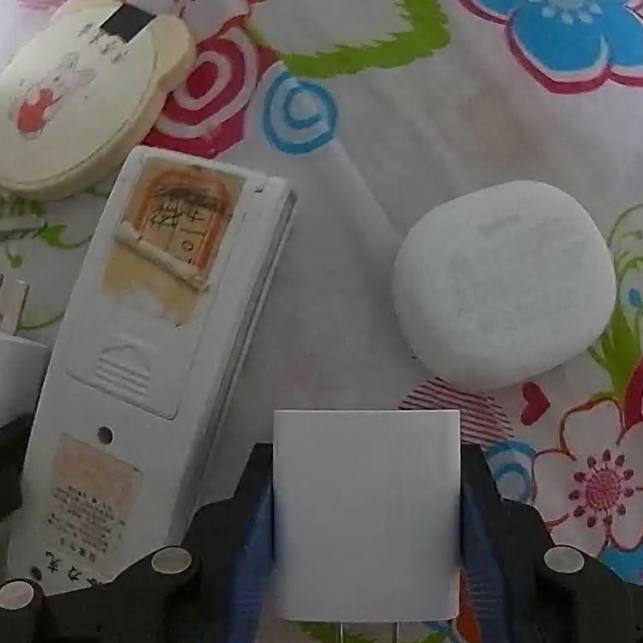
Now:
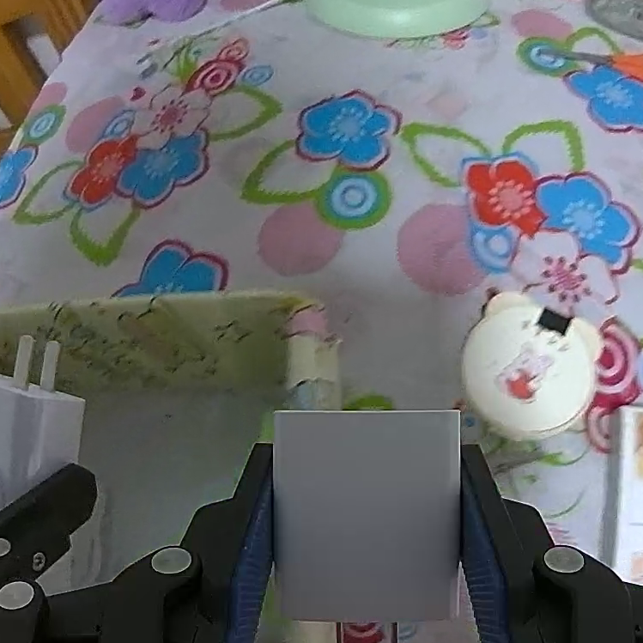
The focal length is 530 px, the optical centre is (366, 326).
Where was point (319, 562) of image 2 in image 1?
moved
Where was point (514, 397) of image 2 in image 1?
[19, 131]
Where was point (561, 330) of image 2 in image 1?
[130, 33]
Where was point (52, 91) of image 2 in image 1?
out of view
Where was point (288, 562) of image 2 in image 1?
on the gripper
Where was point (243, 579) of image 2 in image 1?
on the gripper
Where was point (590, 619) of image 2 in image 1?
on the gripper
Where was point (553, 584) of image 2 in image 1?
on the gripper
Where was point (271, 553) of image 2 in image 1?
on the gripper
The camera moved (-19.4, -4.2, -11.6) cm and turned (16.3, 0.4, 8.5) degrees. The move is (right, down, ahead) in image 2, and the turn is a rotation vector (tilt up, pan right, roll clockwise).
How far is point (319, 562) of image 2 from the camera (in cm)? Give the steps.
In image 1: it moved, so can't triangulate
Depth by eye ≈ 10.0 cm
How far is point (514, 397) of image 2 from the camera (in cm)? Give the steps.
In image 1: (19, 131)
Lens distortion: too large to triangulate
Depth by eye ≈ 26.1 cm
